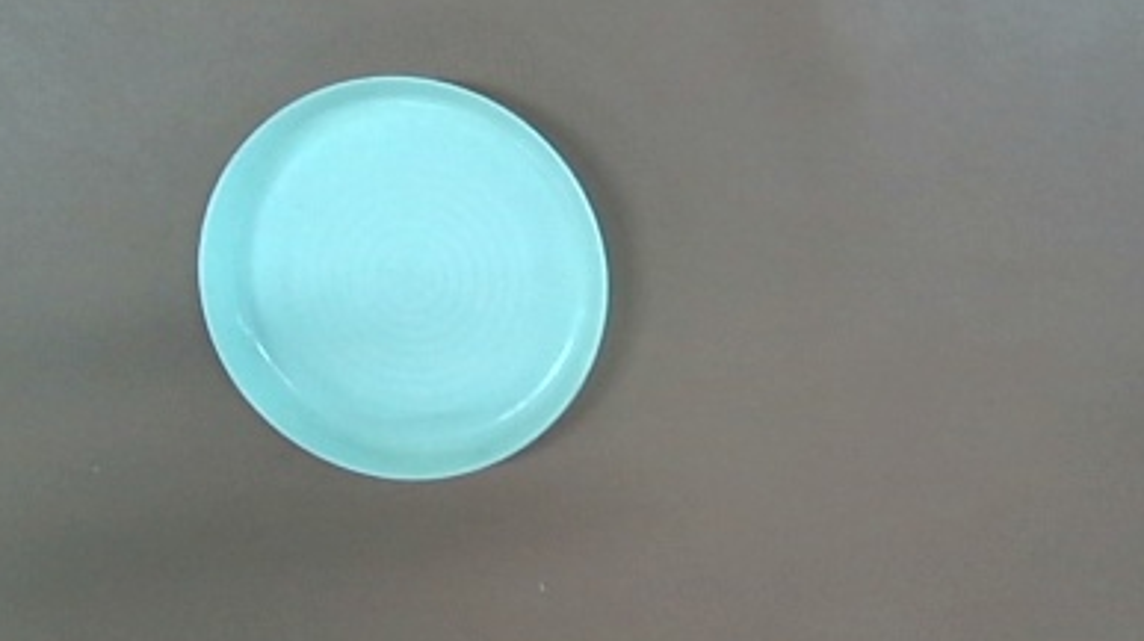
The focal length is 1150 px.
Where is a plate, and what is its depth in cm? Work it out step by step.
Pixel: (400, 240)
Opposite edges: (199, 277), (607, 277)
Size in pixels = 607 - 199 = 408 px
True size ~ 18.6 cm
Depth = focal length * true size / size in pixels = 1150 * 18.6 / 408 = 52.4 cm
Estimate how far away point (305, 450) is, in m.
0.539
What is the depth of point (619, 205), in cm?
52.7
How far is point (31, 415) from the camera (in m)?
0.545
